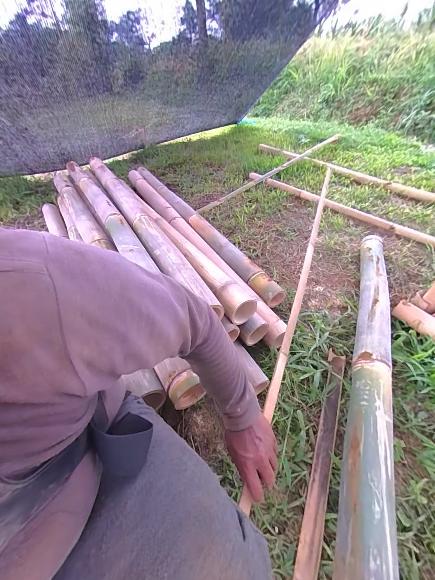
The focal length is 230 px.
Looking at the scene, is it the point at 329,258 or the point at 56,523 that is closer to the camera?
the point at 56,523

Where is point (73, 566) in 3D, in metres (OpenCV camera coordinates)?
(-0.119, 0.229, 0.193)

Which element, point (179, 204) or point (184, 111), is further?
point (184, 111)

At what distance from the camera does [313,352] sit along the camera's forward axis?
0.700 m

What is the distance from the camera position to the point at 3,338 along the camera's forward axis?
11.9cm

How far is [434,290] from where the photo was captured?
0.679 m

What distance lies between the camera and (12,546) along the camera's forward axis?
14.7 cm

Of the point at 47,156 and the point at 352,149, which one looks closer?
the point at 47,156

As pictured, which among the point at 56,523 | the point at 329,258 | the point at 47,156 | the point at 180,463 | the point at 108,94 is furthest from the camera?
the point at 47,156

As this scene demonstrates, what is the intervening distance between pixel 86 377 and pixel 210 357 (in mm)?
216

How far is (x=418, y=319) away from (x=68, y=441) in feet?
2.833

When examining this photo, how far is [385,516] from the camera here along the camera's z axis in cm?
34.3

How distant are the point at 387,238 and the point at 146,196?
1503mm

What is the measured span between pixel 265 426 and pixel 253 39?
2.181 meters

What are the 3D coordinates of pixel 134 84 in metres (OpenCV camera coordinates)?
(-0.493, -1.215, 1.384)

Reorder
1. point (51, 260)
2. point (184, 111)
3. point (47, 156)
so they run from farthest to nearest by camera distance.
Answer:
point (184, 111)
point (47, 156)
point (51, 260)

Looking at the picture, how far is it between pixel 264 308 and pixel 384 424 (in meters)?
0.413

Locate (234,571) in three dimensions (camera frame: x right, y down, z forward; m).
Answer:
(0.012, 0.191, 0.159)

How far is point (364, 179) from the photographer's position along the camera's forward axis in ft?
5.354

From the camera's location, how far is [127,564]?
0.162 metres

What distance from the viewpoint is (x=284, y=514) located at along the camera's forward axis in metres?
0.467

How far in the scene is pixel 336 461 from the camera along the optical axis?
0.516 meters

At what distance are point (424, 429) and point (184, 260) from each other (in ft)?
2.391
